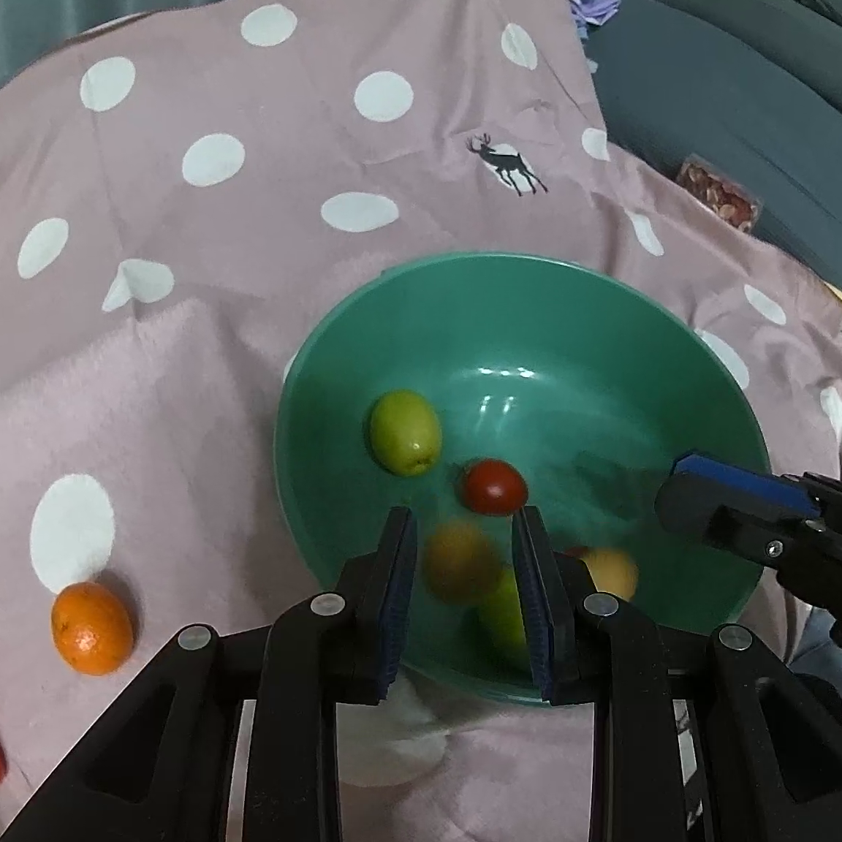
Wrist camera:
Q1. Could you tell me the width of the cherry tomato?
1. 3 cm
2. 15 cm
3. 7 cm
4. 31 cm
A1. 1

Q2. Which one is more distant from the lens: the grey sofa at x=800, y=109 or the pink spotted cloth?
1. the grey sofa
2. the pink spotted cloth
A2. 1

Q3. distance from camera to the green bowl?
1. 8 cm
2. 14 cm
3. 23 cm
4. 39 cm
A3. 3

